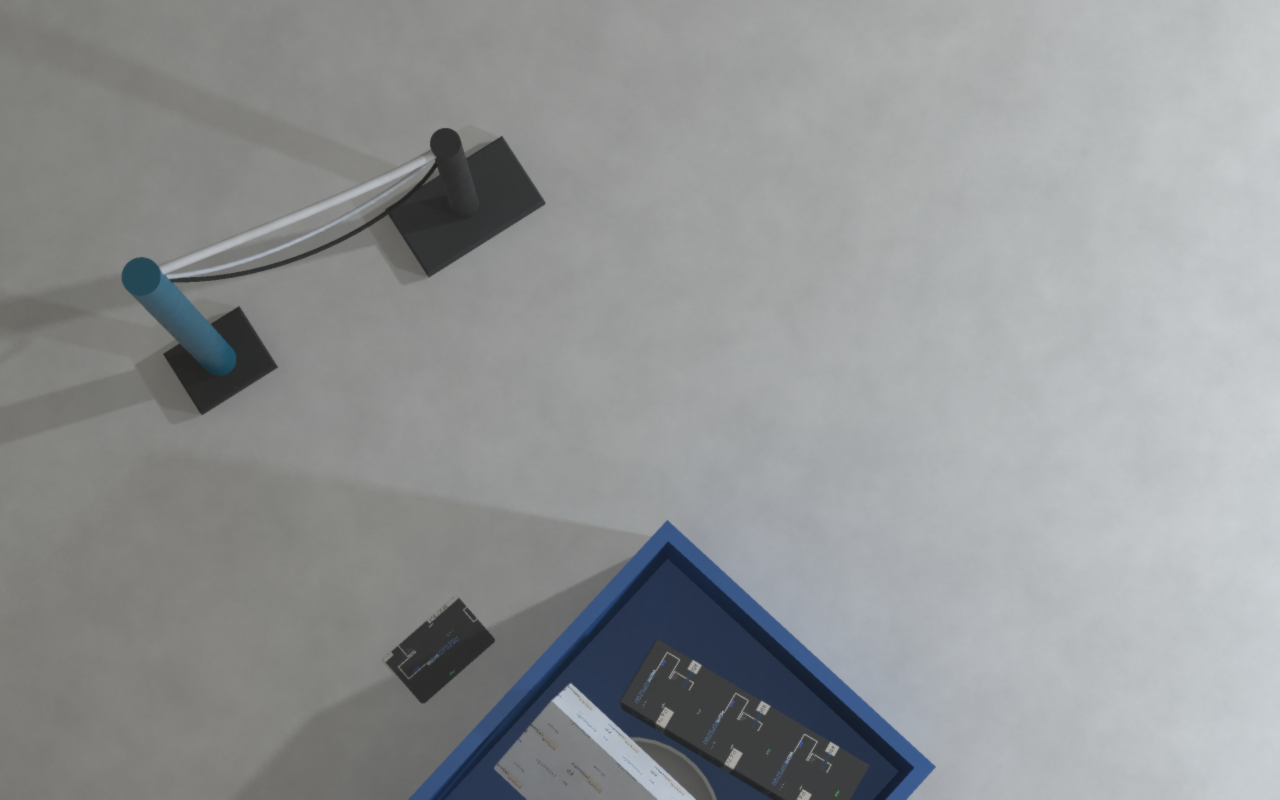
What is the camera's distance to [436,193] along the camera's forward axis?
2.70 metres

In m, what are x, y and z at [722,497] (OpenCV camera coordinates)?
(0.073, 0.087, 2.677)

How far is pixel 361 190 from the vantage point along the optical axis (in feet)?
7.96

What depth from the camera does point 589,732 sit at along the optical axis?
2454 millimetres

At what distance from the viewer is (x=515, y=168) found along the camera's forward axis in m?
2.71

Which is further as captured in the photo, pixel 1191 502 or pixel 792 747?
pixel 1191 502

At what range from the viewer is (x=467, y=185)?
2.58 m

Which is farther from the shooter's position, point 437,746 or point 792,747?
point 437,746

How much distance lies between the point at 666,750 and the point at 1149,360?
55.5 centimetres

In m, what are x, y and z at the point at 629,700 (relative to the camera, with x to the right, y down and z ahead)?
(-0.009, 0.248, 2.484)

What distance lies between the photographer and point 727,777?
263.9 cm

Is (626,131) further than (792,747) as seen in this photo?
Yes

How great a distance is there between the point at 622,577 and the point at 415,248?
1.285ft

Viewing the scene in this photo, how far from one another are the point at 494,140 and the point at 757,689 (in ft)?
1.78

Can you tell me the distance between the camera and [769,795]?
2577mm

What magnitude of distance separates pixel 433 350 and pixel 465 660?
10.96 inches

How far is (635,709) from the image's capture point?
97.77 inches
